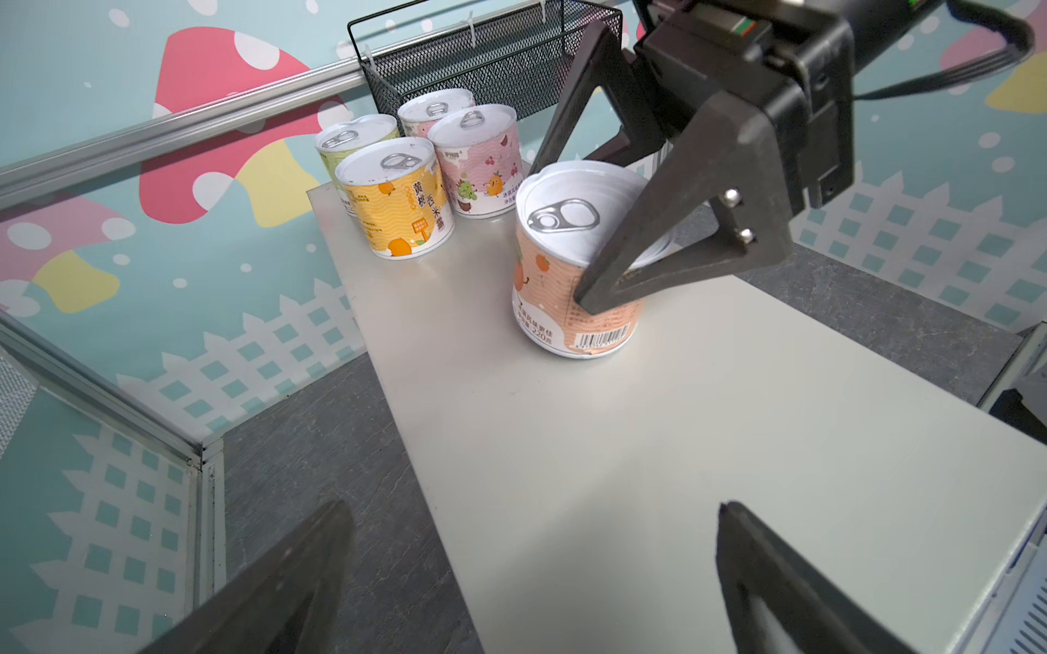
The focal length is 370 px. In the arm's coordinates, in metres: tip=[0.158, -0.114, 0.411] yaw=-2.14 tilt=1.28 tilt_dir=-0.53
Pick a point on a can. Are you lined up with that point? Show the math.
Can: pixel (390, 180)
Going straight down, the gripper lands at: (551, 585)
Gap right in the picture ≈ -0.094 m
Gap up in the picture ≈ 0.213 m
Picture right, in the arm's axes = (cos(yaw), sin(yaw)) = (cos(-2.14), sin(-2.14)) = (-0.539, -0.842)
Picture up, in the arm's axes = (-sin(yaw), cos(yaw)) = (0.842, -0.539)
Move = gap right × picture right + gap up × picture up = -0.094 × (-0.539, -0.842) + 0.213 × (0.842, -0.539) = (0.230, -0.036) m
Target = tip + move = (0.158, -0.114) + (0.230, -0.036) = (0.388, -0.150) m
Length of the move = √(0.230² + (-0.036)²) = 0.233 m
Lined up (within 0.02 m)? 0.233 ≥ 0.02, so no
